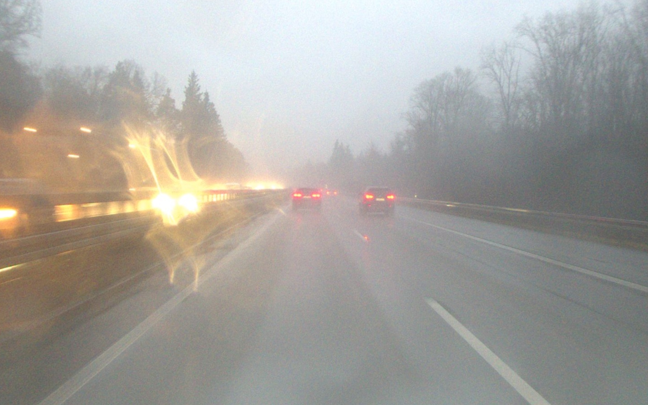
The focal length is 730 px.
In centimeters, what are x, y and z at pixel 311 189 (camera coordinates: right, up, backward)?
(-78, 76, -4616)

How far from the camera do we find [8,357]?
6.55 meters

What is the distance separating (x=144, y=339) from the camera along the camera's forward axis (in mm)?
7475

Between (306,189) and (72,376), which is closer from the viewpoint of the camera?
(72,376)

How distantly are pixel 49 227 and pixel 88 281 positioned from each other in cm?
101

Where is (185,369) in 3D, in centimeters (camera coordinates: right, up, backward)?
(-119, -137, -634)

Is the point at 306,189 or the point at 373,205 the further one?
the point at 306,189

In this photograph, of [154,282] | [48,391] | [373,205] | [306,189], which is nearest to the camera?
[48,391]

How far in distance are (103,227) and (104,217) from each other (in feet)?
5.04

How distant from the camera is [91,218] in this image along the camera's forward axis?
1228 cm

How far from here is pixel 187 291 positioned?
11.0 m

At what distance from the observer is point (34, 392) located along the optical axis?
220 inches

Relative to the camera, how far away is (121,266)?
1192 cm

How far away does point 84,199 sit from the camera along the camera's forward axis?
12.0 meters

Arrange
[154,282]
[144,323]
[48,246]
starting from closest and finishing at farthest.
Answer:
[144,323]
[48,246]
[154,282]

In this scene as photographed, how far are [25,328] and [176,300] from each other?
2765 millimetres

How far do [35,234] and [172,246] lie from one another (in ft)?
20.2

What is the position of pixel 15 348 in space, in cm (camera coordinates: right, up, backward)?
(-292, -131, -701)

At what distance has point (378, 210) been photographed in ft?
138

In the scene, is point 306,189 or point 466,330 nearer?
point 466,330

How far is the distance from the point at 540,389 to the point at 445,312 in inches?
140

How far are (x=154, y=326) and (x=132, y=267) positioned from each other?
3.97 meters

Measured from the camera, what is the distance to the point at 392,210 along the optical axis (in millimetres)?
41940
